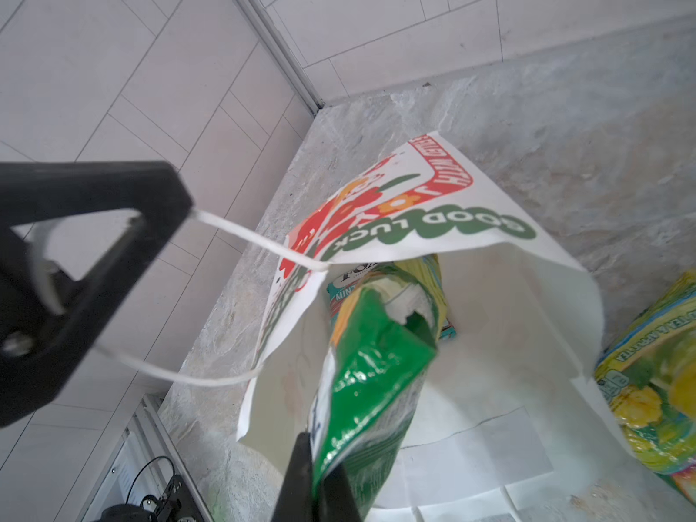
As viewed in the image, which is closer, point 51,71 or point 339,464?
point 339,464

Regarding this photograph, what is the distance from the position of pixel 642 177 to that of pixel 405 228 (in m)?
0.329

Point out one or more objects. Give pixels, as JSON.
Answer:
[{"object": "green-yellow snack pouch", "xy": [378, 362]}, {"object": "teal pouch", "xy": [341, 290]}]

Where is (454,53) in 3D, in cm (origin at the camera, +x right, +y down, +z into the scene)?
(16.5, -30.8, 51.5)

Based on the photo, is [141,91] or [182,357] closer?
[141,91]

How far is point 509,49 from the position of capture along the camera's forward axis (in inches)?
18.88

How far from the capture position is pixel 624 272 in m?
0.285

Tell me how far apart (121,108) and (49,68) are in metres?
0.092

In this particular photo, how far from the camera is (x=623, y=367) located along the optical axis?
0.235 metres

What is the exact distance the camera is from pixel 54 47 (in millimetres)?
398

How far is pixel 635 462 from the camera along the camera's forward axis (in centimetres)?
22.8

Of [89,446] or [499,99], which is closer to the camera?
[499,99]

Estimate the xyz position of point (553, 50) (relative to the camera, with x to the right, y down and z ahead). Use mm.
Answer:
(261, -253, 435)

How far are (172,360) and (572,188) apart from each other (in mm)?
725

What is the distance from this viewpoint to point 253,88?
62.7cm

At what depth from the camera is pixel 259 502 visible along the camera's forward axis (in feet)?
1.124

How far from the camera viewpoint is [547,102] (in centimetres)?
40.4

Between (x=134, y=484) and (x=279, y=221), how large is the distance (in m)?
0.520
